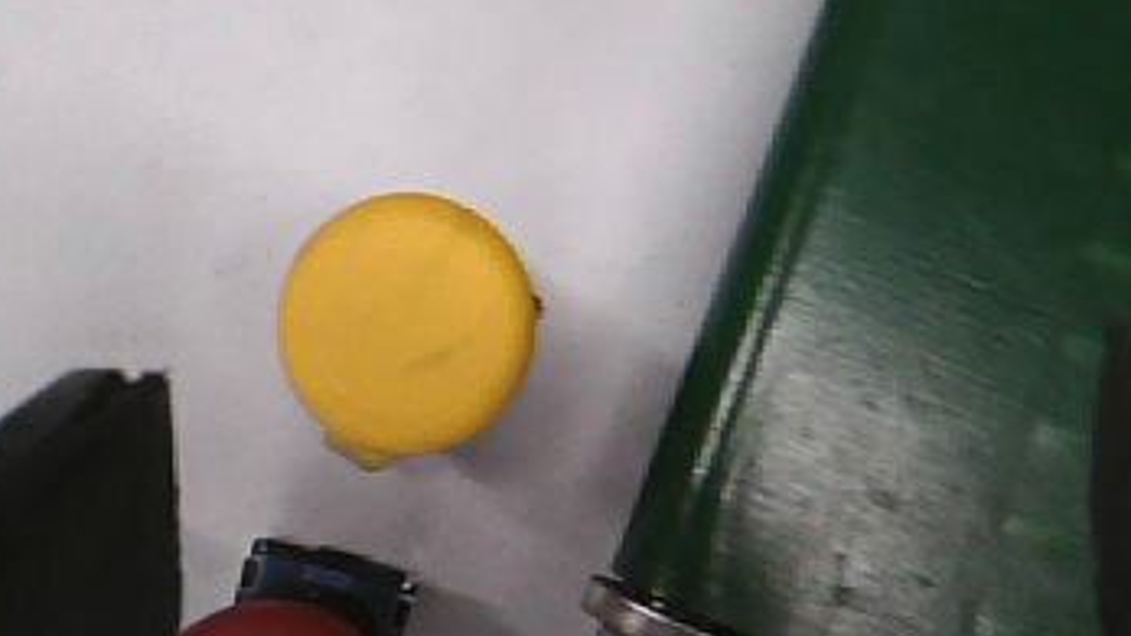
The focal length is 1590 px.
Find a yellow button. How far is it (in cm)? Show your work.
Pixel: (405, 314)
Endpoints: (284, 365), (528, 283)
Size in pixels = sqrt((528 - 284)^2 + (365 - 283)^2) = 257 px
Physical size: about 3.8 cm
Depth = focal length * physical size / size in pixels = 1590 * 3.8 / 257 = 23.5 cm
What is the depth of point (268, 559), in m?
0.279
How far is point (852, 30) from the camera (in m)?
0.259
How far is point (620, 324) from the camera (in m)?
0.314
